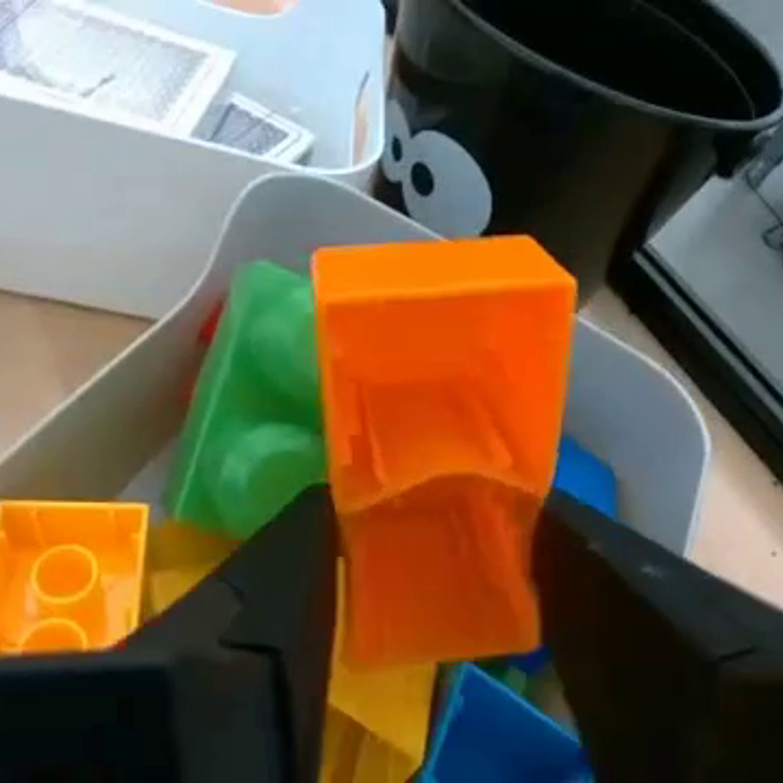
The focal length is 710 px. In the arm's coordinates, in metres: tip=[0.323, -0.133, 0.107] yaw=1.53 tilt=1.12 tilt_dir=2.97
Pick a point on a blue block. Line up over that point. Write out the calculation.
Blue block: at (496, 721)
Where the gripper would land: (442, 515)
Offset right in the picture ≈ 0.021 m
Offset up in the picture ≈ -0.018 m
Picture right, in the arm's axes = (cos(yaw), sin(yaw)) = (cos(1.53), sin(1.53)) = (0.041, 0.999)
Picture up, in the arm's axes = (-sin(yaw), cos(yaw)) = (-0.999, 0.041)
Move = offset right × picture right + offset up × picture up = 0.021 × (0.041, 0.999) + (-0.018) × (-0.999, 0.041) = (0.019, 0.020) m
Target = tip + move = (0.323, -0.133) + (0.019, 0.020) = (0.342, -0.113) m
Distance to move = √(0.019² + 0.020²) = 0.028 m
Already lined up (within 0.02 m)? 0.028 ≥ 0.02, so no
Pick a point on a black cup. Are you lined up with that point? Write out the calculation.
Black cup: at (575, 105)
Where the gripper would land: (442, 515)
Offset right in the picture ≈ 0.046 m
Offset up in the picture ≈ 0.140 m
Picture right, in the arm's axes = (cos(yaw), sin(yaw)) = (cos(1.53), sin(1.53)) = (0.041, 0.999)
Picture up, in the arm's axes = (-sin(yaw), cos(yaw)) = (-0.999, 0.041)
Move = offset right × picture right + offset up × picture up = 0.046 × (0.041, 0.999) + 0.140 × (-0.999, 0.041) = (-0.138, 0.052) m
Target = tip + move = (0.323, -0.133) + (-0.138, 0.052) = (0.185, -0.081) m
Distance to move = √((-0.138)² + 0.052²) = 0.147 m
Lined up (within 0.02 m)? 0.147 ≥ 0.02, so no
